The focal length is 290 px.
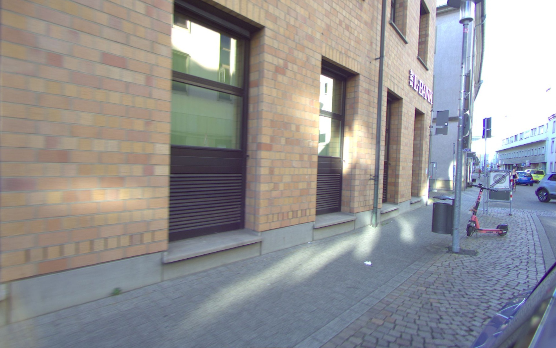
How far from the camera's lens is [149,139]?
3329 mm

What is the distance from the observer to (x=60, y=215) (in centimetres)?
274

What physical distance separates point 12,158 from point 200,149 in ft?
6.76

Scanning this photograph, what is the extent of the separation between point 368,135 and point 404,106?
2.82 metres

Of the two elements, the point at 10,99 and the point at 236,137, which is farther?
the point at 236,137

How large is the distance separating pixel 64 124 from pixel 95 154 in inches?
14.7

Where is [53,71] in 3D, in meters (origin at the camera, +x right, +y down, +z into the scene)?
(-2.05, -0.89, 2.67)

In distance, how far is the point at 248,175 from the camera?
4.79 m

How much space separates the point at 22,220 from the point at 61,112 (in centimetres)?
101

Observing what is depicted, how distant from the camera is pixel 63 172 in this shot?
2752mm

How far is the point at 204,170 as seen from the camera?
4.25 m

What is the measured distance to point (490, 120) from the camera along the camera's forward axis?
34.9ft

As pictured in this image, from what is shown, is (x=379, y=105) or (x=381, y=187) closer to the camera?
(x=379, y=105)

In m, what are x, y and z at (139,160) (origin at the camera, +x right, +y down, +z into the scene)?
(-1.52, -0.11, 3.24)

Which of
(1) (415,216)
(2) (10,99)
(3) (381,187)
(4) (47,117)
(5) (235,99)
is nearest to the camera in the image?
(2) (10,99)

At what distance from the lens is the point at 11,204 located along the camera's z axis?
8.25ft

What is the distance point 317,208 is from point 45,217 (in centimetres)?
471

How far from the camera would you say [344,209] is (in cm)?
693

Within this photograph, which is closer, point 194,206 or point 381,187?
point 194,206

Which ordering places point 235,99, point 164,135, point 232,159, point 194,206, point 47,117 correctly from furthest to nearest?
1. point 235,99
2. point 232,159
3. point 194,206
4. point 164,135
5. point 47,117

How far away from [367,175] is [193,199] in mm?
4549

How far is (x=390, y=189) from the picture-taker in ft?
30.0

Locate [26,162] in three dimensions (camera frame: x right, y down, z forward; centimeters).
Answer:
(-221, -7, 256)
